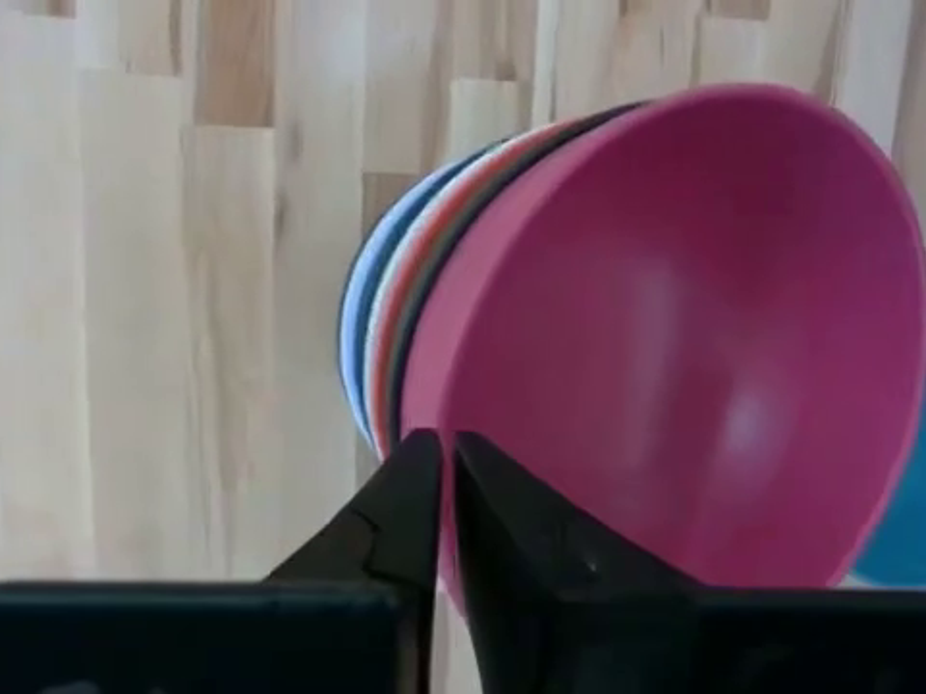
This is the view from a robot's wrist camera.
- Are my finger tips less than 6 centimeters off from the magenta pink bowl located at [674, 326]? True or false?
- false
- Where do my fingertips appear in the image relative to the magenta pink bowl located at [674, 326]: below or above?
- below
